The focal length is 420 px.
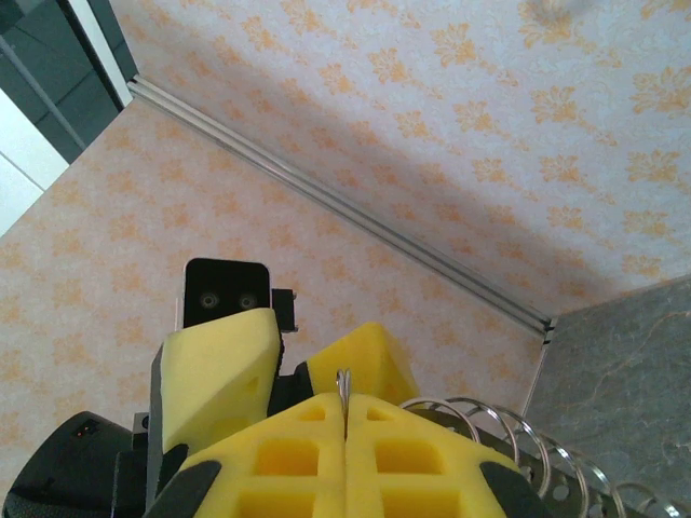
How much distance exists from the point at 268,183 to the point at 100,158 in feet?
1.040

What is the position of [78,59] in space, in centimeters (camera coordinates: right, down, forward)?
(-174.2, -125.5, 268.1)

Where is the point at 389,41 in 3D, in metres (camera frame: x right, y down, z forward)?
(0.045, -0.245, 0.481)

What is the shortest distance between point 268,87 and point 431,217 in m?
0.346

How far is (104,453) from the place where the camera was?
205 mm

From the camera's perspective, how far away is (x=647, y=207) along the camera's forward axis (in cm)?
49.3

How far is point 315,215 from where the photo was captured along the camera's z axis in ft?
2.755

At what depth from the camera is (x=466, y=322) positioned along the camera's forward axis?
0.830 m

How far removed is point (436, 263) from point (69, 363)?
666mm

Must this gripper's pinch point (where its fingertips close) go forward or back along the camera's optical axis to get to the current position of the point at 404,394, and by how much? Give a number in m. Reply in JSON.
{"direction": "forward", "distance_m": 0.033}

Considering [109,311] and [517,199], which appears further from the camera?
[109,311]

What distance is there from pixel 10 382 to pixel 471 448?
830 mm

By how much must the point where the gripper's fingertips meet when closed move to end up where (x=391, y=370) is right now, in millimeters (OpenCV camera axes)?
(12, -2, 29)

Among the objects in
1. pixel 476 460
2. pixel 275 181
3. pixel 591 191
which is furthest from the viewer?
pixel 275 181

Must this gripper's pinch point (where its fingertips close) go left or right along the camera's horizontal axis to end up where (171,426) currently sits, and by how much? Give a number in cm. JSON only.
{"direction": "left", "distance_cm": 4.4}

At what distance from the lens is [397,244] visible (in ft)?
2.732

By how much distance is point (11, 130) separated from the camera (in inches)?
77.60

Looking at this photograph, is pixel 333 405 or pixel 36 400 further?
pixel 36 400

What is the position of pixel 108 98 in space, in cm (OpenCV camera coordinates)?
(-165.8, -107.7, 287.2)

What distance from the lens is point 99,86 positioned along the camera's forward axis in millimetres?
2883

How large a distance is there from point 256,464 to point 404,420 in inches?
1.05

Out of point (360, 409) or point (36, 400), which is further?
point (36, 400)

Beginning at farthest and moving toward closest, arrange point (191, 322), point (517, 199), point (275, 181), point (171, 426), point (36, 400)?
point (275, 181) > point (36, 400) > point (517, 199) > point (191, 322) > point (171, 426)

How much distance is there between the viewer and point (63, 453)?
7.82 inches

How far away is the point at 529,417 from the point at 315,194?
0.546 m

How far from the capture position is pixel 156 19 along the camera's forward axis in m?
0.660

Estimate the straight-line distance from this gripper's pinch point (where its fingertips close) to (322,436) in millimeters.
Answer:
24
